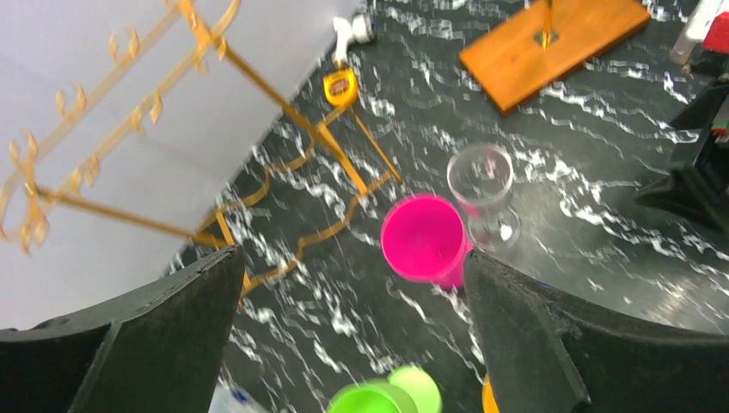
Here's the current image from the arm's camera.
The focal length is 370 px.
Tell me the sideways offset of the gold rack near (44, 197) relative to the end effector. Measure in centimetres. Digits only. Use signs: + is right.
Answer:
-30.3
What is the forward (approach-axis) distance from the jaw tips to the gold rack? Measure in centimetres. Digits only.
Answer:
15.6
